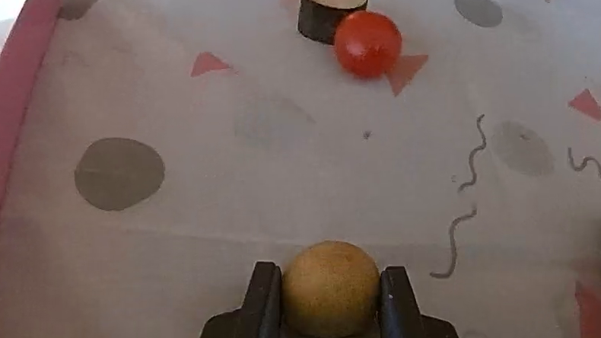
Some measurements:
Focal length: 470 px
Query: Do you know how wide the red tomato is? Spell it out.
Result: three centimetres
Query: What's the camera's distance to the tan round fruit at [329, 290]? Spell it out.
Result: eleven centimetres
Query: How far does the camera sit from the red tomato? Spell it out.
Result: nineteen centimetres
